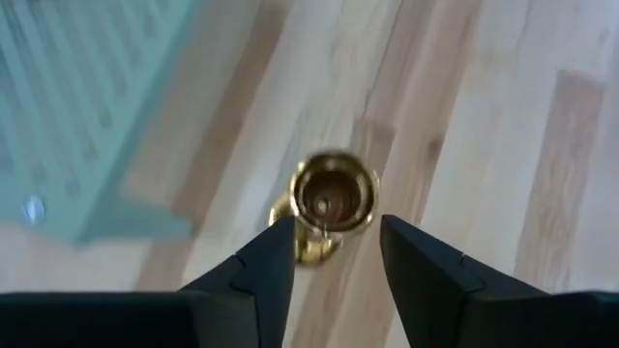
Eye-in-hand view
Depth reading at the spot at (98, 223)? Answer in a sentence. Answer: Looking through the camera, the spot at (98, 223) is about 13.9 centimetres away.
Depth reading at the spot at (599, 111)? Answer in a sentence. Answer: Looking through the camera, the spot at (599, 111) is about 30.5 centimetres away.
Depth reading at the spot at (370, 93)? Answer in a sentence. Answer: Looking through the camera, the spot at (370, 93) is about 29.8 centimetres away.
Depth reading at the spot at (578, 122)? Answer in a sentence. Answer: Looking through the camera, the spot at (578, 122) is about 30.2 centimetres away.
